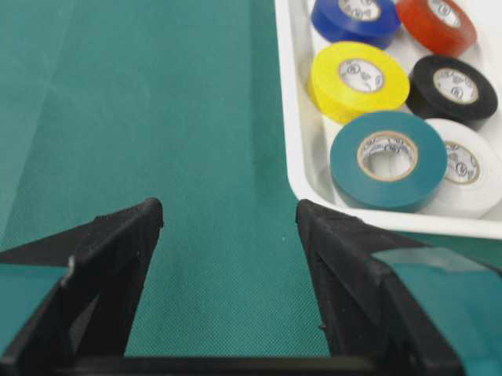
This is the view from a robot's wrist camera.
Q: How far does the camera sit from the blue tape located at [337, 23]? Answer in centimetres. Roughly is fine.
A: 41
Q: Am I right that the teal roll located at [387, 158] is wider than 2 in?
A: Yes
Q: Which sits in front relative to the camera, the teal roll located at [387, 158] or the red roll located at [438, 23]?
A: teal roll
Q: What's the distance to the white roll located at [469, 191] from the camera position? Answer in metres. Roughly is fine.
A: 0.33
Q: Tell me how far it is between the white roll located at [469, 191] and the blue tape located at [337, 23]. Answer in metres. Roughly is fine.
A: 0.17
